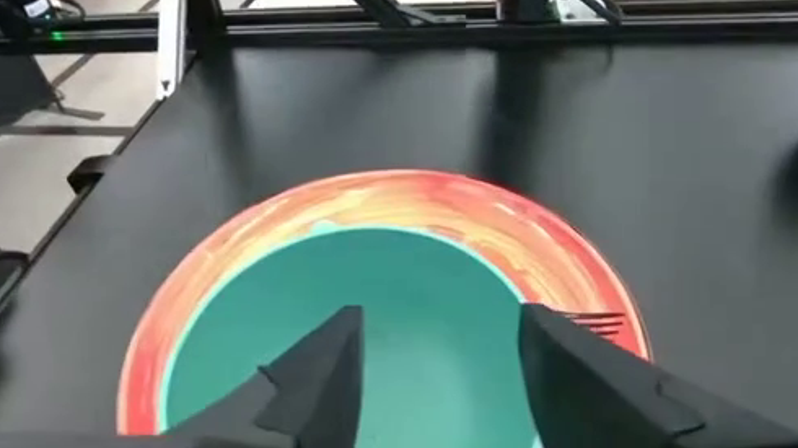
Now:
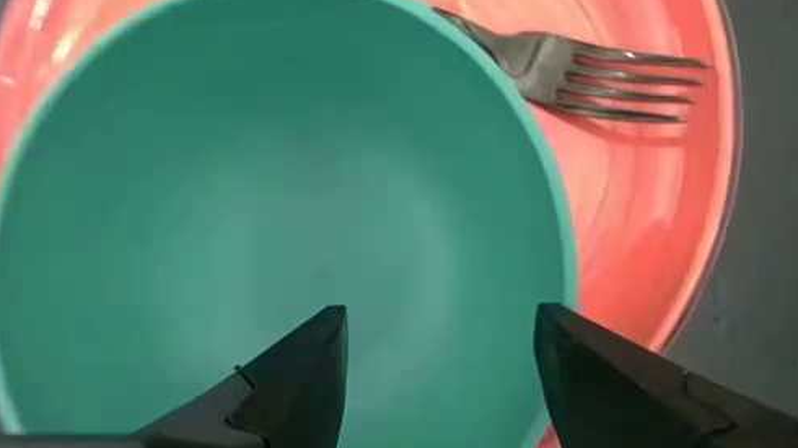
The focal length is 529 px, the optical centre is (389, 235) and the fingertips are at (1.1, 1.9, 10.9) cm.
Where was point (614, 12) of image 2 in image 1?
[568, 293]
